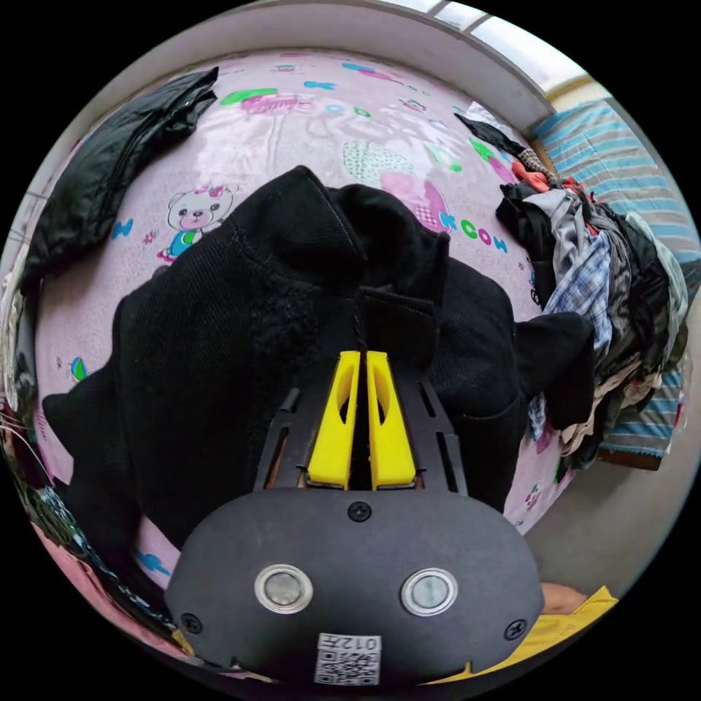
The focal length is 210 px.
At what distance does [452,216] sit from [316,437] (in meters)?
0.417

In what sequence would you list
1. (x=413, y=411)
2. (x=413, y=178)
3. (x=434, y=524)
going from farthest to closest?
1. (x=413, y=178)
2. (x=413, y=411)
3. (x=434, y=524)

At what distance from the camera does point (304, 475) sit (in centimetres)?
6.2

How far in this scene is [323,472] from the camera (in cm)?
6.1

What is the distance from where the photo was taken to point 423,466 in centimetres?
6.2

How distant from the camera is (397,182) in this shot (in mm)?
272

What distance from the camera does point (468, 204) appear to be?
318mm

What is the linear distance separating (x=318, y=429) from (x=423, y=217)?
0.353 meters

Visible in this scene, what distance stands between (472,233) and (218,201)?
0.430m

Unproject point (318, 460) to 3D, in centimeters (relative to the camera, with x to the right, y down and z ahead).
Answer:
(-1.2, 3.6, 6.5)

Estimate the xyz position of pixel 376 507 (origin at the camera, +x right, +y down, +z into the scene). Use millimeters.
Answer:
(6, 41, 47)

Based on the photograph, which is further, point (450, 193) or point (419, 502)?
point (450, 193)

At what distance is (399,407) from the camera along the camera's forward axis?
3.40 inches

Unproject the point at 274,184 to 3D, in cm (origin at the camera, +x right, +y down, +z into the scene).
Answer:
(-7.6, -16.5, 14.8)

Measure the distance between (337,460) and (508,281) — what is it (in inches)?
18.45

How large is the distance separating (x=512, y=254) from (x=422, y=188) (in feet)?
0.848

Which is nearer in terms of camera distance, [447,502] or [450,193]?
[447,502]

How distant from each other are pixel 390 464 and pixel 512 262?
0.510 meters

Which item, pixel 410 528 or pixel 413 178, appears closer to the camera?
pixel 410 528

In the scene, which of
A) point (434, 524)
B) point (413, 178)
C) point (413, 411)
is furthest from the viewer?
point (413, 178)

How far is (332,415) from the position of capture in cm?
8.2

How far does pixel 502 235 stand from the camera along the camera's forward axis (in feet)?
1.125

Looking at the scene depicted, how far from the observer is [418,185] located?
284mm
